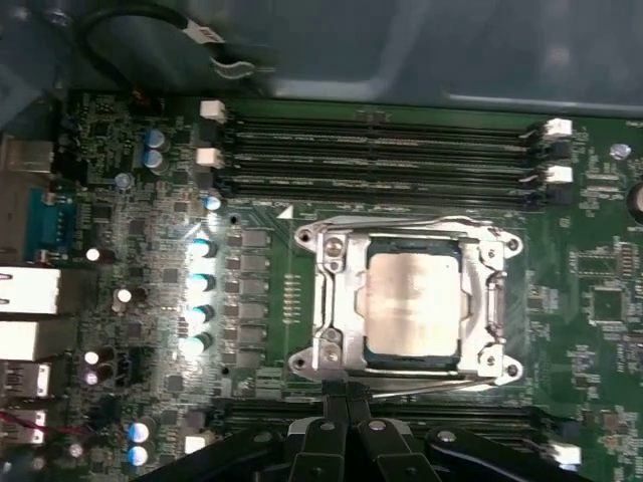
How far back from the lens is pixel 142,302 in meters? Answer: It's roughly 0.18 m from the lens.
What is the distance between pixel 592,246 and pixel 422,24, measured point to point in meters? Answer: Close to 0.13 m.
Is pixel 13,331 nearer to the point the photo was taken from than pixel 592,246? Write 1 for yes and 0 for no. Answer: 1
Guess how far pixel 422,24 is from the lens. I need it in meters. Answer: Around 0.13 m.
